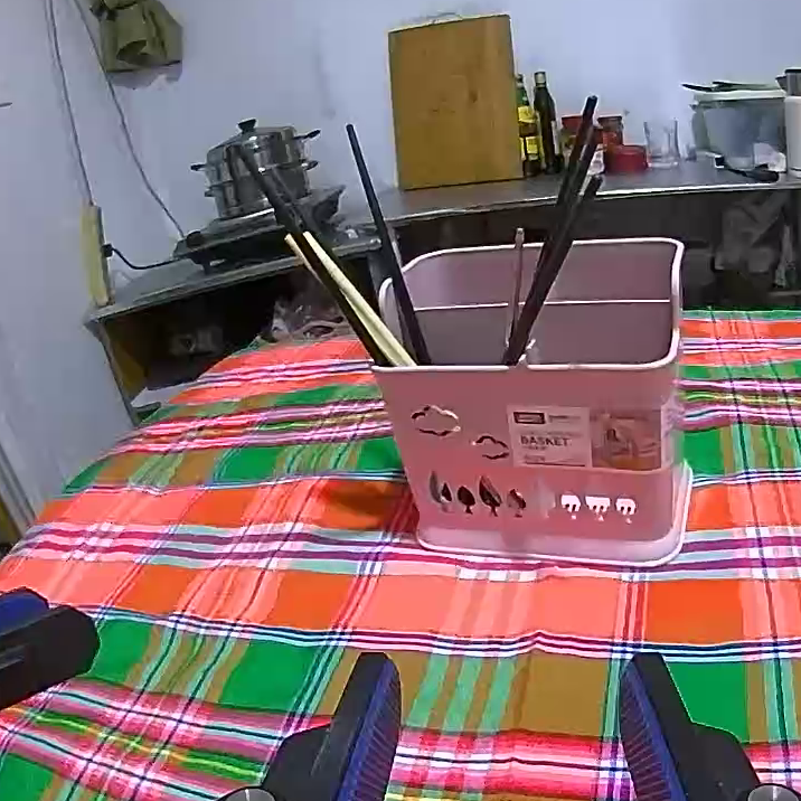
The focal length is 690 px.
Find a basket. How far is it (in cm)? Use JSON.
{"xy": [555, 454], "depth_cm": 32.5}
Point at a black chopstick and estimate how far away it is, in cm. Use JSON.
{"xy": [406, 303], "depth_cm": 34.8}
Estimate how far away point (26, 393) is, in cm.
120.7
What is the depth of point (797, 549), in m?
0.33
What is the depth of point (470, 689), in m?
0.29
